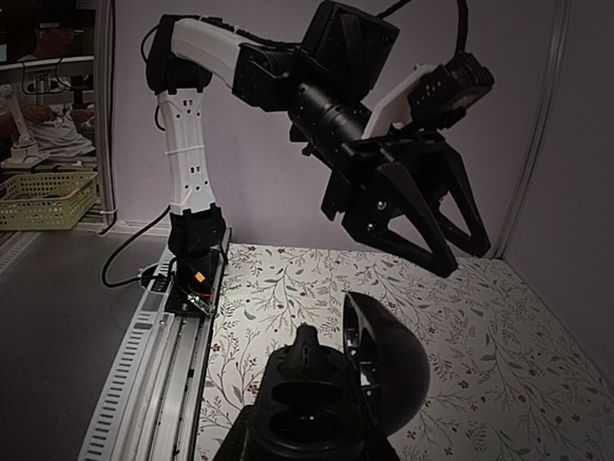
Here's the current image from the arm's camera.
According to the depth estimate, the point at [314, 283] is 26.7in from the camera.
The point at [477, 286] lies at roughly 28.9in from the camera.
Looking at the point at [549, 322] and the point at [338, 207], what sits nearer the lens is the point at [338, 207].
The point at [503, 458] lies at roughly 14.0in from the camera.
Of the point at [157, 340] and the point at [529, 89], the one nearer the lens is the point at [157, 340].
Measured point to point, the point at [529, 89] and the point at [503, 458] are 31.3in apart.
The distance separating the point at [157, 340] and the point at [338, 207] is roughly 15.0in.
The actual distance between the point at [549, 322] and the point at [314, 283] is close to 20.2in.
